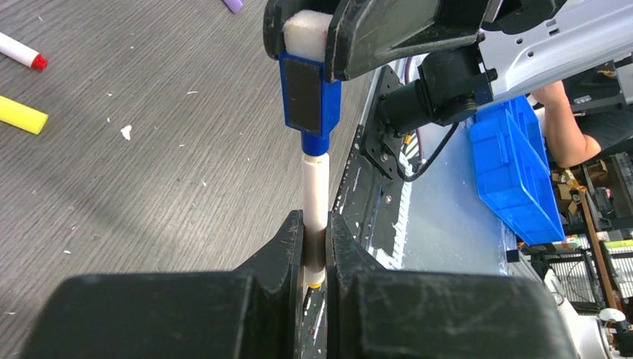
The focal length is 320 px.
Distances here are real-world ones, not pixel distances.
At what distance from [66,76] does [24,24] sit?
35mm

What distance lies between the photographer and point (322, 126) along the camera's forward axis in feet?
0.29

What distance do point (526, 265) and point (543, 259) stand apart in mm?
3435

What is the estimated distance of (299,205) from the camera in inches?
12.22

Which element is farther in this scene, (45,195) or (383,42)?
(45,195)

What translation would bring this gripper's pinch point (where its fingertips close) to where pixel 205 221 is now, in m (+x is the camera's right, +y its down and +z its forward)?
(-0.079, 0.012, 0.088)

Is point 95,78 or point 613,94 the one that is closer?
point 95,78

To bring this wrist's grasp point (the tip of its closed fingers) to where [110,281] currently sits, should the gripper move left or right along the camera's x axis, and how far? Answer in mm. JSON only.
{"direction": "left", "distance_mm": 19}

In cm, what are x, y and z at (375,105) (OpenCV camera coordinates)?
(8.2, -10.7, 45.2)

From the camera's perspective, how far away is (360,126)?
42.5cm

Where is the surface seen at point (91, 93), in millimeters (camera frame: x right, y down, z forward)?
(-145, -56, 206)

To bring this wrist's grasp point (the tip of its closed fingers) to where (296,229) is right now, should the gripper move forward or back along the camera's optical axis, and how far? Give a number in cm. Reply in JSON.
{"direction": "back", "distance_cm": 3.4}

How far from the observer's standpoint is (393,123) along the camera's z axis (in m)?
0.45

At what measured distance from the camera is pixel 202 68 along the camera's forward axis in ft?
0.90

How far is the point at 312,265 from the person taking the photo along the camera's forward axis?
0.12 metres

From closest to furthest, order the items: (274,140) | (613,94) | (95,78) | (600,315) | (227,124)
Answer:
(95,78), (227,124), (274,140), (600,315), (613,94)

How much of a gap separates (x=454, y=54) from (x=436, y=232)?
0.26 metres

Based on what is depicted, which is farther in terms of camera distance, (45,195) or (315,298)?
(315,298)

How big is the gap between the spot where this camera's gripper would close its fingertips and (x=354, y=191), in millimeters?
233

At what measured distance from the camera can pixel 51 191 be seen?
17.8 centimetres

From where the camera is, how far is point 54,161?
18.3cm

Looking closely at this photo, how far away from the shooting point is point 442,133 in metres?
0.62

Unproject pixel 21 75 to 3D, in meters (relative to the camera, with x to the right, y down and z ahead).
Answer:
(-0.169, -0.061, 0.183)

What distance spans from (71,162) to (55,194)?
2.1cm

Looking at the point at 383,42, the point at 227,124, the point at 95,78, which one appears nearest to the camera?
the point at 383,42

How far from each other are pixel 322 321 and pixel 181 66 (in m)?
0.25

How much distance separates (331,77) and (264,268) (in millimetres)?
49
